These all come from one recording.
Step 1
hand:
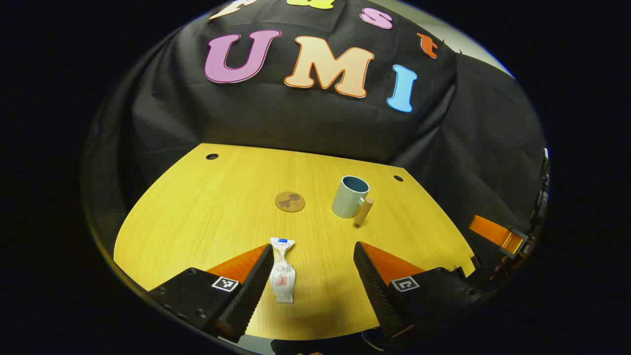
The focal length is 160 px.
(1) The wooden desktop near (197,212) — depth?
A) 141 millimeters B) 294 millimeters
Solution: B) 294 millimeters
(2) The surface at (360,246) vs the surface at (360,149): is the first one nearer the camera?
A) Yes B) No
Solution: A) Yes
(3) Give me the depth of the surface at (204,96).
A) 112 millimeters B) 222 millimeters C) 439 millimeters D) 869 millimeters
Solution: C) 439 millimeters
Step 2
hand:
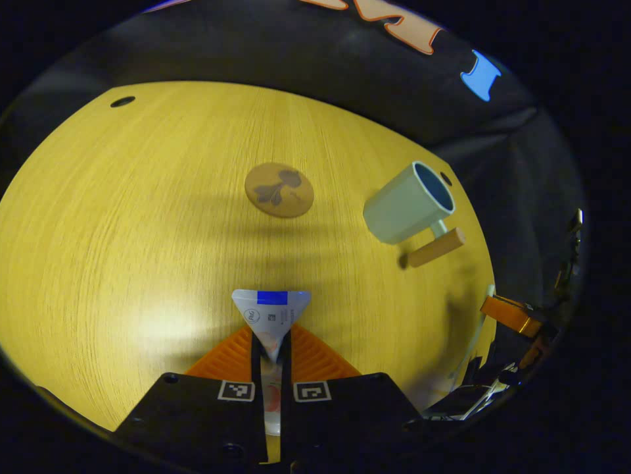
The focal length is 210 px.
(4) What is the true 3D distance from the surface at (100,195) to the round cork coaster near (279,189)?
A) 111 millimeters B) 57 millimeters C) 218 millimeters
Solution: C) 218 millimeters
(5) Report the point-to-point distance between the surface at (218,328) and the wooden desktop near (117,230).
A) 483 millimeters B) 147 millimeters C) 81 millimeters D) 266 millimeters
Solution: B) 147 millimeters
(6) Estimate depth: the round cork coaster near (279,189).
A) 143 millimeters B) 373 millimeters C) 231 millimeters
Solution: C) 231 millimeters
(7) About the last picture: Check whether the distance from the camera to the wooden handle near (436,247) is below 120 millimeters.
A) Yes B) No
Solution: B) No
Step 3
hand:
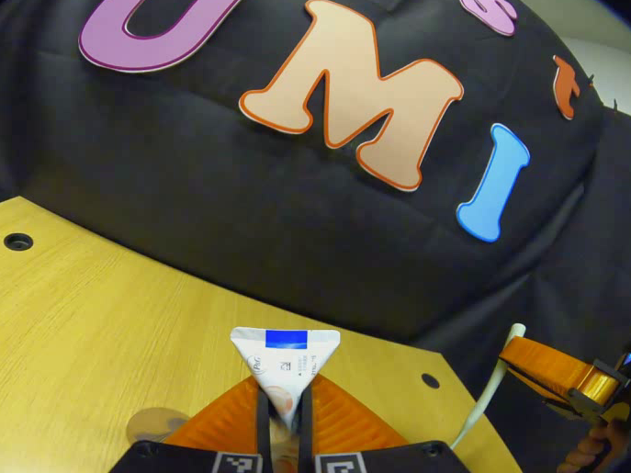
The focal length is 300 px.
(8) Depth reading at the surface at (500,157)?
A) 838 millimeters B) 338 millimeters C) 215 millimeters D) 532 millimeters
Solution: D) 532 millimeters
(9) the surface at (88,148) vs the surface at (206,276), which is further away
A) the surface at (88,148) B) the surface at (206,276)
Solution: B) the surface at (206,276)
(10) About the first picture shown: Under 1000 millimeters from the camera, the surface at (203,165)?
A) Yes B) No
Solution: A) Yes
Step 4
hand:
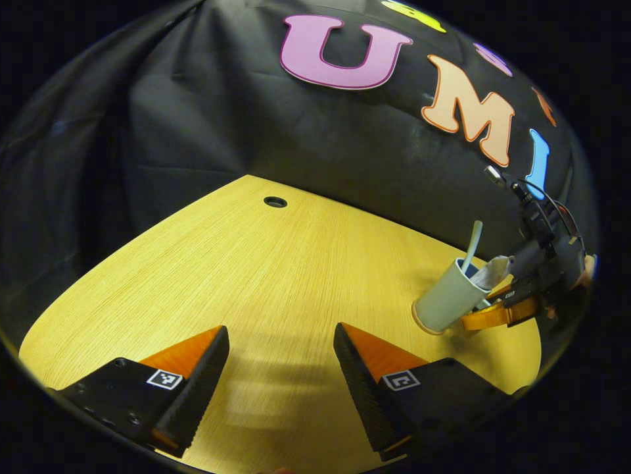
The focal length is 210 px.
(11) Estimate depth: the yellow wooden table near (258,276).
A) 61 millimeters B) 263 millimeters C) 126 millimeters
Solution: B) 263 millimeters
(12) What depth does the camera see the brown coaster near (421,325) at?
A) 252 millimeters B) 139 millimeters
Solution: A) 252 millimeters
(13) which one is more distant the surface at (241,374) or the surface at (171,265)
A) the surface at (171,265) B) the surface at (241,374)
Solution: A) the surface at (171,265)
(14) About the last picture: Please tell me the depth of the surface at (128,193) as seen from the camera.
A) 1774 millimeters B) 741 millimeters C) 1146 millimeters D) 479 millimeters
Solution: D) 479 millimeters
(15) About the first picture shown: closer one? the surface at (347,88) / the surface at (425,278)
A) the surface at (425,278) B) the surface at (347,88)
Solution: A) the surface at (425,278)
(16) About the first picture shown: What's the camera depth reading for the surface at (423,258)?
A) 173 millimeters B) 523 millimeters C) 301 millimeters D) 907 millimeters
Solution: C) 301 millimeters
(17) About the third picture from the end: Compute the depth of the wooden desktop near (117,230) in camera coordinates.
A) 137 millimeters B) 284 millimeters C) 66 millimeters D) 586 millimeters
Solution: A) 137 millimeters
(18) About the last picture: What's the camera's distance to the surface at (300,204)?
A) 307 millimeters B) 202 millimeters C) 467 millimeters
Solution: C) 467 millimeters
